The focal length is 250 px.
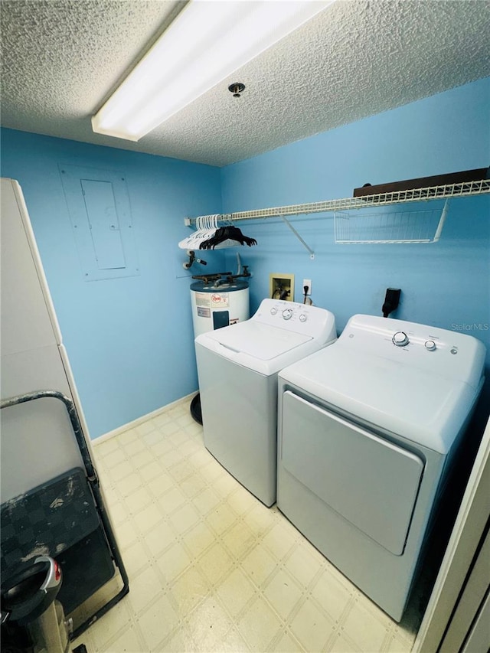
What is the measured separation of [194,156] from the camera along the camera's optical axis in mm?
2076

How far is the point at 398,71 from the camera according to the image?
3.45 feet

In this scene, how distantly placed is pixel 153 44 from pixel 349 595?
2475 millimetres

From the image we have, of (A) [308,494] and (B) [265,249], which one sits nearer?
(A) [308,494]

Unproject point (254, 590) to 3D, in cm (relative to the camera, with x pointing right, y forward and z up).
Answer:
(5, 125, -132)

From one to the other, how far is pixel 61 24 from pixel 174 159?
1.44 metres

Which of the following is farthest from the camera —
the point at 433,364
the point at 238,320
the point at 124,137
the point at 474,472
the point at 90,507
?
the point at 238,320

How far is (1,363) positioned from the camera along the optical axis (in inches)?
32.6

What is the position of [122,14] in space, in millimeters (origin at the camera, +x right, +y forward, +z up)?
(-371, 760, 950)

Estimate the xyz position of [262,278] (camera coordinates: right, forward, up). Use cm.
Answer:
(16, 233, 45)

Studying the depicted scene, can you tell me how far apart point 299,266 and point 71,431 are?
5.83 ft

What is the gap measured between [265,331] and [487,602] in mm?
1448

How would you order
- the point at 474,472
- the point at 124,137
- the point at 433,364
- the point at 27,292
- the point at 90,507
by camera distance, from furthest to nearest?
1. the point at 124,137
2. the point at 433,364
3. the point at 90,507
4. the point at 27,292
5. the point at 474,472

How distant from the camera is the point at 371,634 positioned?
1.09 meters

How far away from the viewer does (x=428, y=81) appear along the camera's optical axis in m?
1.12

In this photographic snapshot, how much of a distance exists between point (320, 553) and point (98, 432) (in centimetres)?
190

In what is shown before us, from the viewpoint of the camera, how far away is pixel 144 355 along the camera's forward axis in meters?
2.29

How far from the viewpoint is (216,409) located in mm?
1768

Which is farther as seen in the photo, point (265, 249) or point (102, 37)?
point (265, 249)

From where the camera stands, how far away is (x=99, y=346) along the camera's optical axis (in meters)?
2.02

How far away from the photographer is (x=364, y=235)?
1.62 meters

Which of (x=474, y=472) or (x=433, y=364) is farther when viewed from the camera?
(x=433, y=364)

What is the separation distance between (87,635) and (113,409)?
1.35 m
